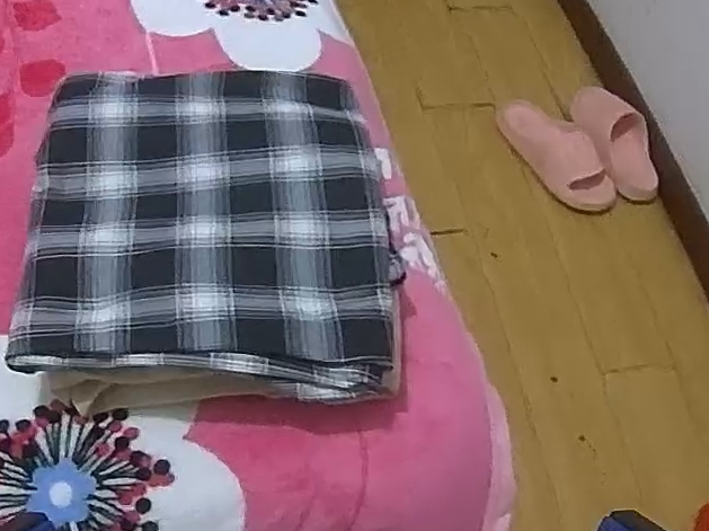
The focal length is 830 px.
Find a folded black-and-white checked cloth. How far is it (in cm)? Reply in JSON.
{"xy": [214, 235], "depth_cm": 53.0}
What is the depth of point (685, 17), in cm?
117.1
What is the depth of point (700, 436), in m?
1.101
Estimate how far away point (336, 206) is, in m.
0.553
